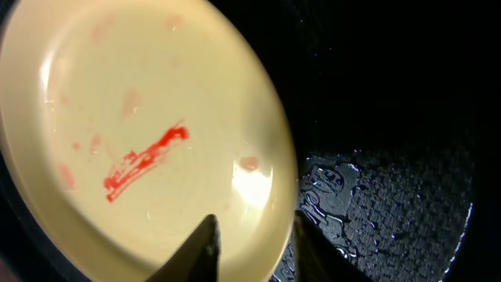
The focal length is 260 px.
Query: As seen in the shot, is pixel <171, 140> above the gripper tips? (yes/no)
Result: Yes.
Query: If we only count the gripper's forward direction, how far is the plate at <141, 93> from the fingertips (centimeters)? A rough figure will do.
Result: 6 cm.
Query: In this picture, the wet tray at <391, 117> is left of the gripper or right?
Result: Right.
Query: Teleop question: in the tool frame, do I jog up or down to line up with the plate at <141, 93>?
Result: Up.
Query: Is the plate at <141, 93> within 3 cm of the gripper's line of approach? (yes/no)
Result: No.
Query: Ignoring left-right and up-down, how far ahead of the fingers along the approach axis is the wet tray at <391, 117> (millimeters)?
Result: 25 mm.
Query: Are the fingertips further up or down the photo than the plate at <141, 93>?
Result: Down.
